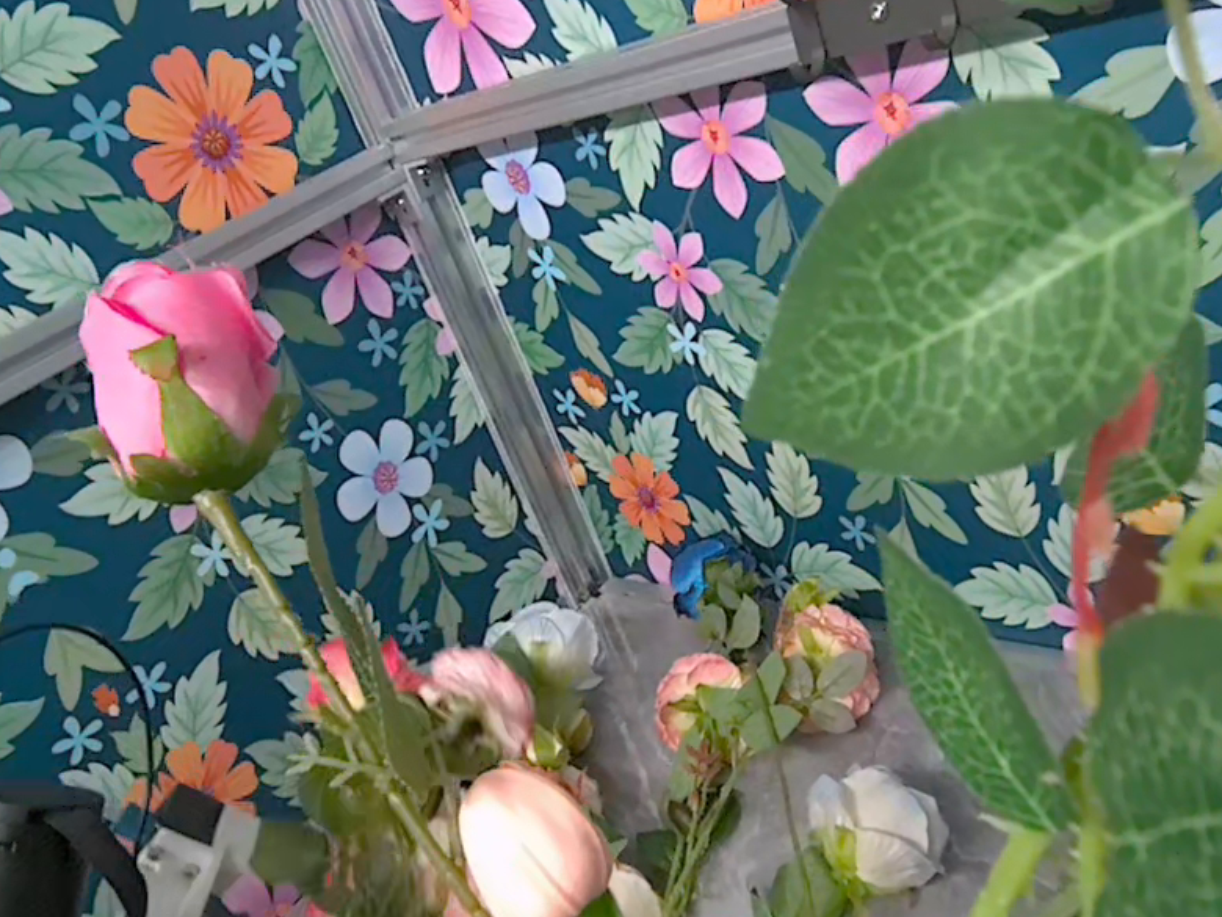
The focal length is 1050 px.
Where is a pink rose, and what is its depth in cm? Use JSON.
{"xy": [180, 348], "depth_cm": 26.8}
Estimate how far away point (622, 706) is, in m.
0.807
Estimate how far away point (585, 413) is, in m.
0.887
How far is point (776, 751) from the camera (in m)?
0.656
